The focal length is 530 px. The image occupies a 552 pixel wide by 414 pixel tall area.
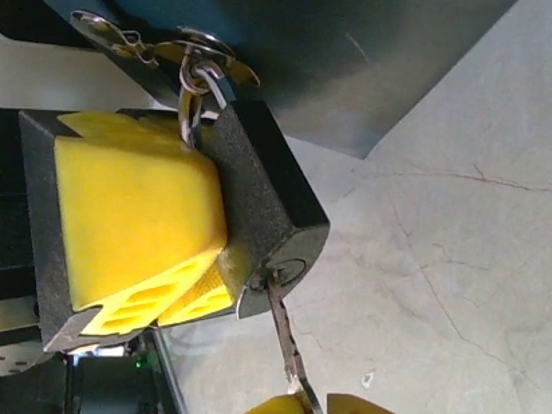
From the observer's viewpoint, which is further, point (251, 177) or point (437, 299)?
point (437, 299)

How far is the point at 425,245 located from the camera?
0.184 m

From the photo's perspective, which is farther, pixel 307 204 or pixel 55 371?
pixel 55 371

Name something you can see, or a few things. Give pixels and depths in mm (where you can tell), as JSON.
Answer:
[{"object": "key", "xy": [287, 336]}, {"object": "padlock", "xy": [267, 207], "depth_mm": 87}]

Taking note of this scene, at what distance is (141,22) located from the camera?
0.099 meters

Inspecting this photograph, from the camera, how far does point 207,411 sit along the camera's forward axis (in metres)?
0.366

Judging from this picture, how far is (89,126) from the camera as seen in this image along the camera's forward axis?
11.6 centimetres

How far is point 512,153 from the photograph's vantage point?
15.5 cm

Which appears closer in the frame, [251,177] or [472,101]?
[251,177]

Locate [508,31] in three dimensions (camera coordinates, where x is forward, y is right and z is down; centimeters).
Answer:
(16.2, 7.3, -5.5)

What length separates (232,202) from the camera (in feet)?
0.313

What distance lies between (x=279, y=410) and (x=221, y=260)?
3.1cm

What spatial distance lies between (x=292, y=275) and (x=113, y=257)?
0.034m

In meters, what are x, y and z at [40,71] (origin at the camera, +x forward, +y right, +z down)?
(0.156, -0.067, -0.039)

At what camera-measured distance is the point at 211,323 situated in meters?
0.379

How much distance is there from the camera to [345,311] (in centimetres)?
22.5

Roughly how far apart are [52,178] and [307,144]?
0.180 m
